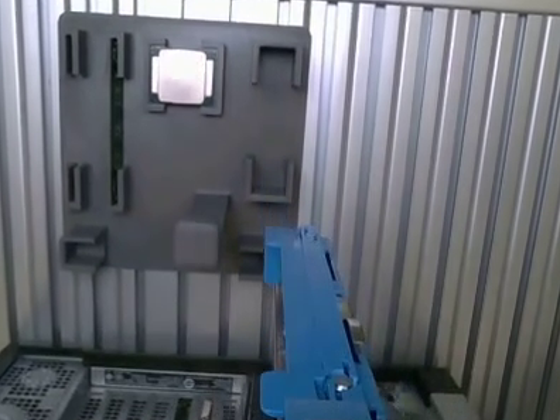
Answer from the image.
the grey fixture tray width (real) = 20.4 cm
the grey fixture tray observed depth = 47.1 cm
